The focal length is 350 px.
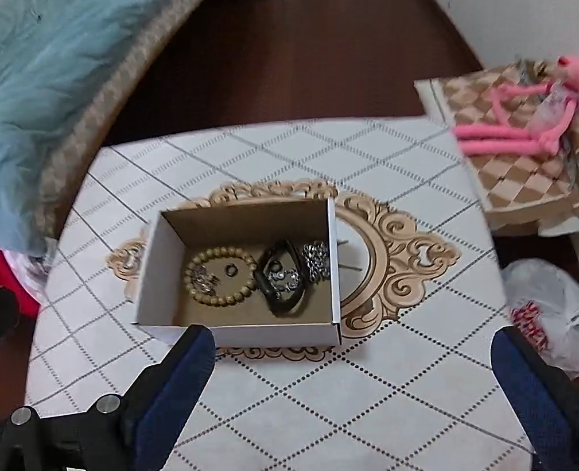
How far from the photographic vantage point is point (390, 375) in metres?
0.295

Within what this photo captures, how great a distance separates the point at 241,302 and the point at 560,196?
2.249 feet

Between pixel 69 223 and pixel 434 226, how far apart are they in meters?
0.508

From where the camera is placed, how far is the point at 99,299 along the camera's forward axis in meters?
0.386

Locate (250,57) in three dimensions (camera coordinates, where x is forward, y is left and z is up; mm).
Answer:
(1460, 203, 797)

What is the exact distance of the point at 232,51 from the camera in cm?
151.8

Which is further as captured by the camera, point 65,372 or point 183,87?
point 183,87

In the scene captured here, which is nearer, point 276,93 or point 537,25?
point 537,25

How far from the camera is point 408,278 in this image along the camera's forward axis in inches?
13.46

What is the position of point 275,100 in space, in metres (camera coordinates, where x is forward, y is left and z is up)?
(1.251, 0.063, 0.499)

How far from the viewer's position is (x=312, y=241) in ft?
1.225

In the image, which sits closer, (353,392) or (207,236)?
(353,392)

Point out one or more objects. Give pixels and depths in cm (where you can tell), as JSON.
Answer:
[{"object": "open white cardboard box", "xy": [151, 282], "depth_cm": 32.1}, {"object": "plastic bag", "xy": [550, 310], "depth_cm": 53.3}, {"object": "blue quilt", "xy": [10, 69]}, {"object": "silver chain bracelet", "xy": [316, 262]}, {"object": "wooden bead bracelet", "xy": [234, 295]}, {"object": "black band", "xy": [285, 307]}]

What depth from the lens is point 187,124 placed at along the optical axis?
49.39 inches

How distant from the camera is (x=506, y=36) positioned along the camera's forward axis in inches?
34.08

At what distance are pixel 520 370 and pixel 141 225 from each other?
0.443m

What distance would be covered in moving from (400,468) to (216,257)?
0.930 ft

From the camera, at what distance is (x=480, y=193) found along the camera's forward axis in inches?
25.66
